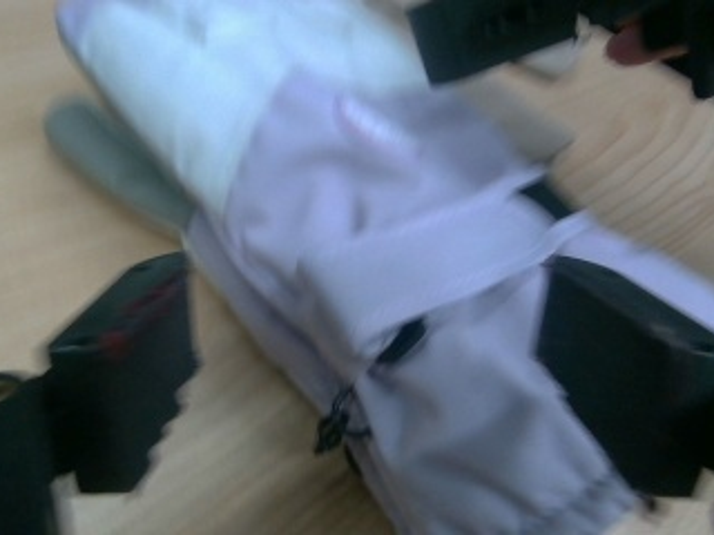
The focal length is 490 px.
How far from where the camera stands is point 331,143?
15.0 centimetres

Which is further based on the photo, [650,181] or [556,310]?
[650,181]

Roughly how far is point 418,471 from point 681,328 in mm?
73

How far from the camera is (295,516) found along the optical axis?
0.144 m

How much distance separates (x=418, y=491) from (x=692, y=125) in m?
0.316

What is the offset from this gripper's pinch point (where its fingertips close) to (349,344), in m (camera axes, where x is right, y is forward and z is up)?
(-0.003, 0.003, -0.011)

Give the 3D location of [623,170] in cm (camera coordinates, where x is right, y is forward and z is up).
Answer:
(14.8, 28.0, 5.4)

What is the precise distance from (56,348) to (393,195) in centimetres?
10.4

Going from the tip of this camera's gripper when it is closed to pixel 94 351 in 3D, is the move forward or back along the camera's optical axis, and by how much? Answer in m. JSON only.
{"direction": "back", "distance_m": 0.053}

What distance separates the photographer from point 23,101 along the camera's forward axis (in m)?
0.226

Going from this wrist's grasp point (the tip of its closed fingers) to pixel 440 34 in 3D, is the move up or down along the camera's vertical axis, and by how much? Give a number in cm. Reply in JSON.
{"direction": "up", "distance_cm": 7.0}

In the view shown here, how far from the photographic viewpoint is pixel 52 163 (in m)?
0.205

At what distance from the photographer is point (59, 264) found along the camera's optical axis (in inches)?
6.98

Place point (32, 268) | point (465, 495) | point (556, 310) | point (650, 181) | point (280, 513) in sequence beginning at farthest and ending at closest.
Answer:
point (650, 181) → point (32, 268) → point (280, 513) → point (465, 495) → point (556, 310)

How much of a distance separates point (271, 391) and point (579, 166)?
8.32 inches

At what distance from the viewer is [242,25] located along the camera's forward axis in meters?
0.165

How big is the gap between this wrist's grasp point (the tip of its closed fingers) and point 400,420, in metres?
0.036

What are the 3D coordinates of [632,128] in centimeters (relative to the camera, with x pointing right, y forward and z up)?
(16.8, 30.9, 8.6)

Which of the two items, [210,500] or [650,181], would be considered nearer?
[210,500]

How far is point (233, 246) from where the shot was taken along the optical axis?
15.1cm

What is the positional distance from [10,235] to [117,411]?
160mm

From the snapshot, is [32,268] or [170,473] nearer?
[170,473]

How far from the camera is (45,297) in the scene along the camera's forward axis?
0.551 ft

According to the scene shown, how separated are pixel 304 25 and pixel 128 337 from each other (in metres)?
0.149

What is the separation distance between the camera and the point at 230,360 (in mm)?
168

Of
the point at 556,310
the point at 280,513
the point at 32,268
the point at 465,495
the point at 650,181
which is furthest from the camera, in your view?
the point at 650,181

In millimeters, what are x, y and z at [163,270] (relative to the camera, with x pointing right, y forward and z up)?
(-35, 86, -1)
